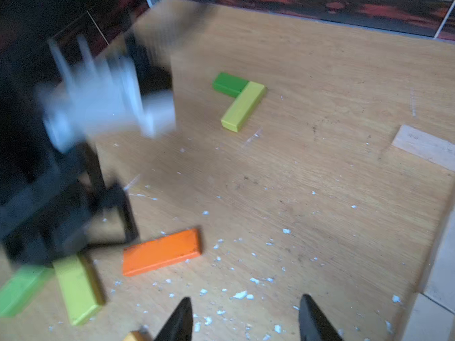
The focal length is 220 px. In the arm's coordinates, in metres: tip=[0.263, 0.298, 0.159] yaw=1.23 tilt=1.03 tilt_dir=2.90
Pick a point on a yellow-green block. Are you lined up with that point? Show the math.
Yellow-green block: pixel (243, 106)
Spot straight below the gripper: (264, 320)
Gap right in the image ≈ -0.017 m
Gap up in the image ≈ 0.267 m
Image right, in the arm's axes = (cos(yaw), sin(yaw)) = (cos(1.23), sin(1.23)) = (0.334, 0.942)
Image up, in the arm's axes = (-sin(yaw), cos(yaw)) = (-0.942, 0.334)
Move = gap right * image right + gap up * image up = -0.017 * (0.334, 0.942) + 0.267 * (-0.942, 0.334) = (-0.257, 0.073) m
Goal = tip + move = (0.263, 0.298) + (-0.257, 0.073) = (0.006, 0.371) m
Distance to move = sqrt((-0.257)^2 + 0.073^2) = 0.267 m
Lined up (within 0.02 m)? 0.267 >= 0.02, so no
